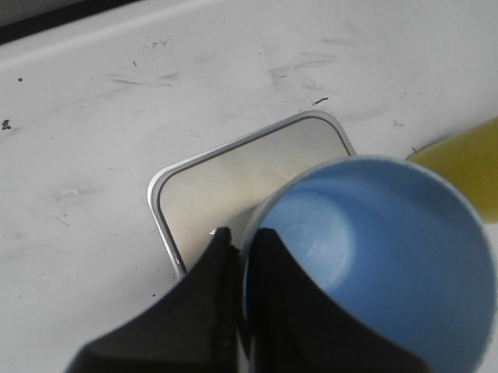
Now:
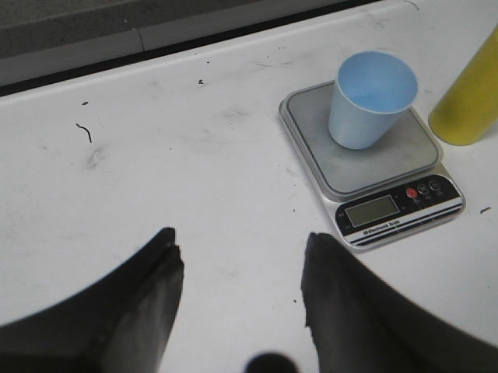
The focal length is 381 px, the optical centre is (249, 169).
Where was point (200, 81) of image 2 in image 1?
[5, 124]
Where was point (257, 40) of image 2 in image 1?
[114, 26]
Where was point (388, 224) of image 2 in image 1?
out of view
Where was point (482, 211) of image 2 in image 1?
hidden
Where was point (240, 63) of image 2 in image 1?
[83, 79]
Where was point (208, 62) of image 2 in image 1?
[20, 80]
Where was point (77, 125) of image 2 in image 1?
out of view
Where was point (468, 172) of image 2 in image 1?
hidden
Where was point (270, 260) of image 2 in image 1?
out of view
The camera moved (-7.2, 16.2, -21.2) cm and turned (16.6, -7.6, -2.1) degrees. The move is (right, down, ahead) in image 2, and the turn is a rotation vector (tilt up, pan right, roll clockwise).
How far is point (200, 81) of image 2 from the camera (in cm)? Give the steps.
In image 1: (5, 124)
Lens distortion: small
Corrected for the turn = (5, 124) rotated by (-16.6, 7.6, 2.1) degrees = (70, 227)
Parallax in y = 227 - 81 = 146 px
Pixels from centre = 227 - 169 = 58 px
Depth = (focal length * move down - pixels from centre * move ahead) / parallax = (381 * 16.2 - 58 * (-21.2)) / 146 = (6172.2 - (-1229.6)) / 146 = 7401.8 / 146 = 50.7 cm
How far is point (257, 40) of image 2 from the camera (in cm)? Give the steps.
In image 1: (114, 26)
Lens distortion: small
Corrected for the turn = (114, 26) rotated by (-16.6, 7.6, 2.1) degrees = (178, 142)
Parallax in y = 142 - 40 = 102 px
Pixels from centre = 142 - 169 = -27 px
Depth = (focal length * move down - pixels from centre * move ahead) / parallax = (381 * 16.2 - (-27) * (-21.2)) / 102 = (6172.2 - 572.4) / 102 = 5599.8 / 102 = 54.9 cm
